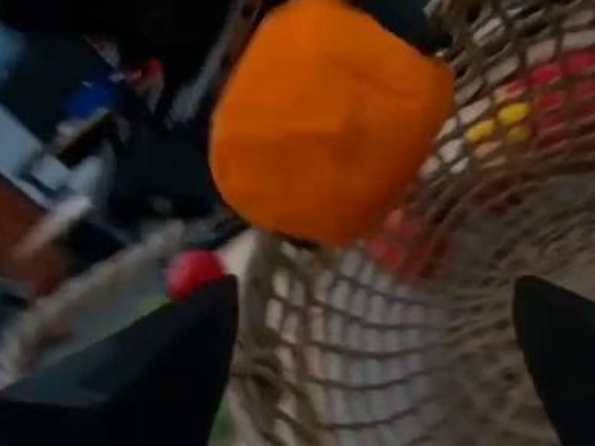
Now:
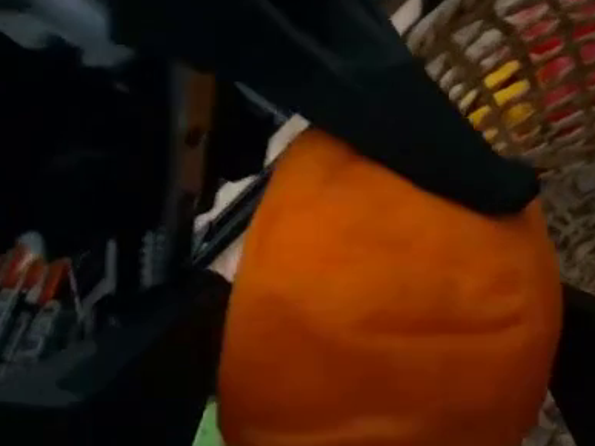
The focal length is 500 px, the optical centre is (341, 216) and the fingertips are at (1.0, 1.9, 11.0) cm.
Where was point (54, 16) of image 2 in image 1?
out of view
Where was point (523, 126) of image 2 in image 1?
[521, 144]
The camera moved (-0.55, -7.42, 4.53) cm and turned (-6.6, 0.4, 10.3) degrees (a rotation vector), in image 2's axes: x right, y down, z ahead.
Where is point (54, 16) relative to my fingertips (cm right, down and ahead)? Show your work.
Match in image 1: out of view, so can't triangulate
Estimated depth ≈ 11.9 cm
Right of the camera = (x - centre x) · depth / focal length = (54 - 341) · 11.9 / 500 = -6.8 cm
Down from the camera = (y - centre y) · depth / focal length = (16 - 216) · 11.9 / 500 = -4.8 cm
From the fingertips = (right, down, depth) - fingertips = (-6.8, -4.8, 11.9) - (1.0, 1.9, 11.0) = (-7.8, -6.7, 0.9) cm
Would closing now pinch that exact spot? no
